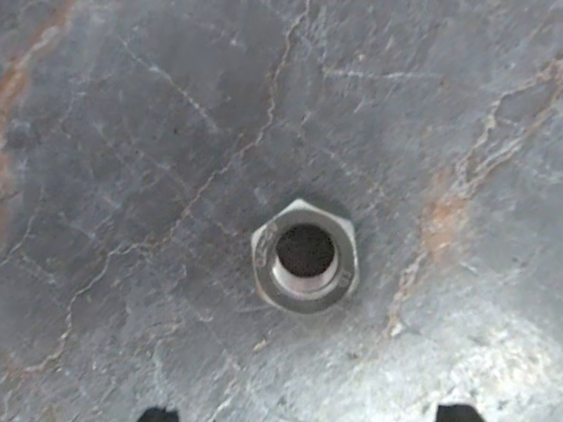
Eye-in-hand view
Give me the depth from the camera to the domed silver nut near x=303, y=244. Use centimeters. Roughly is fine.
13

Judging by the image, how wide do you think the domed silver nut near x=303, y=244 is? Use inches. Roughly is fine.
1

